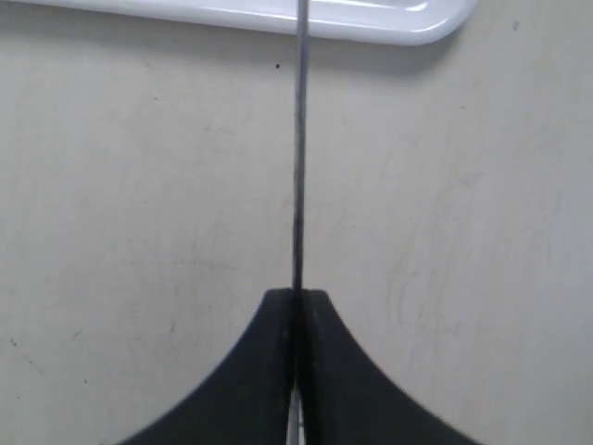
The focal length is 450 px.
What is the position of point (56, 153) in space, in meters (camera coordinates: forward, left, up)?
(0.209, 0.108, 0.022)

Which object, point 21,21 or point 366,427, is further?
point 21,21

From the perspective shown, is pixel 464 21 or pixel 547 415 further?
pixel 547 415

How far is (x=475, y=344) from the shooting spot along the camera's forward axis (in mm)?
248

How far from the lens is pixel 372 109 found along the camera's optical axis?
21.9cm

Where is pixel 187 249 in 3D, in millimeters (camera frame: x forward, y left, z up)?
(223, 52, -23)

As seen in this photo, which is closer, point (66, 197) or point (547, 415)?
point (66, 197)

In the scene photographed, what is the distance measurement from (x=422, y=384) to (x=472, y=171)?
0.117m

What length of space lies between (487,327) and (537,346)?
0.032 meters

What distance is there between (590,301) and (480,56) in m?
0.146

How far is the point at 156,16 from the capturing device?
7.71 inches

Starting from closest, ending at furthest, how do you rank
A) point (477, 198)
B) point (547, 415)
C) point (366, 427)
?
point (366, 427)
point (477, 198)
point (547, 415)

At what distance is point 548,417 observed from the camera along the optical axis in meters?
0.261

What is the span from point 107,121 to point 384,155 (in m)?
0.130

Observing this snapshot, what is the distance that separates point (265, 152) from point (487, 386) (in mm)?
177

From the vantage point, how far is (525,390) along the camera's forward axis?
0.841ft

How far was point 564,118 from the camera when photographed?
0.750 ft

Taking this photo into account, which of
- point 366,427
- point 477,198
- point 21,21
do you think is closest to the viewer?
point 366,427

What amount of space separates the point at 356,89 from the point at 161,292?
0.136 meters

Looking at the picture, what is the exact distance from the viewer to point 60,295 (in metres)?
0.221

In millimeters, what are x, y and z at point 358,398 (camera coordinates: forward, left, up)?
(70, -10, -30)

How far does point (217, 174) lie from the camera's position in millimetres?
217

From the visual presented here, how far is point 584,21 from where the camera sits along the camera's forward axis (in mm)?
221
